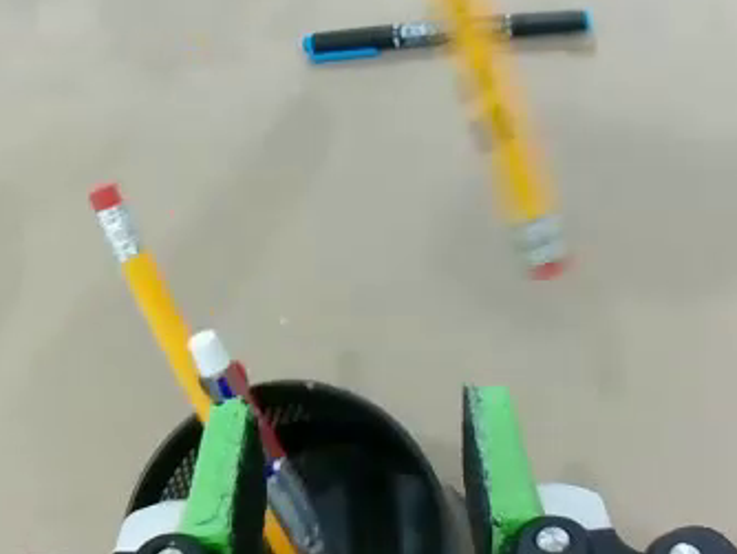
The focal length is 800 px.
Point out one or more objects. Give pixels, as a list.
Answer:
- red-tipped orange pencil (155,301)

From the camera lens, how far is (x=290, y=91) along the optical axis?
36.2 centimetres

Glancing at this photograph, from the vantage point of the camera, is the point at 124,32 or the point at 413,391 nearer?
the point at 413,391

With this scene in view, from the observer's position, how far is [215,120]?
368 mm

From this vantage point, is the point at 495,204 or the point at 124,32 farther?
the point at 124,32

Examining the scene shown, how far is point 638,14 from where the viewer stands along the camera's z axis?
32.7cm

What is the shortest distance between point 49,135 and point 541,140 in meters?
0.255

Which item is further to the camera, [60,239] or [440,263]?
[60,239]

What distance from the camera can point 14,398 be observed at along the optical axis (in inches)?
13.13

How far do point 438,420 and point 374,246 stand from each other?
0.249ft

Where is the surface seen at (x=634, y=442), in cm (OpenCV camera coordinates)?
(8.9, 5.6, 25.5)

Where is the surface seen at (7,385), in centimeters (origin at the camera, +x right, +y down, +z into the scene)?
(-16.4, 5.0, 33.7)

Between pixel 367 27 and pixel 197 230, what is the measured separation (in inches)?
4.71

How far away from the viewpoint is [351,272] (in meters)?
0.313

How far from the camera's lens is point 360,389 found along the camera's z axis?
0.955 feet

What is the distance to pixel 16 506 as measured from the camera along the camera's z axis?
31.0 cm

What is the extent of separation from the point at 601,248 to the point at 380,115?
0.113m

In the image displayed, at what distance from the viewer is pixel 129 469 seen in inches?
11.93
